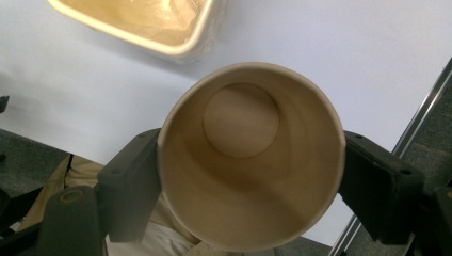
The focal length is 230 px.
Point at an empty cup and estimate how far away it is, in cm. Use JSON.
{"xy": [251, 160], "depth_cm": 17.7}
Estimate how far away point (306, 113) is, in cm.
10.8
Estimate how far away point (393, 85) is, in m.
0.37
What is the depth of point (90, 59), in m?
0.37
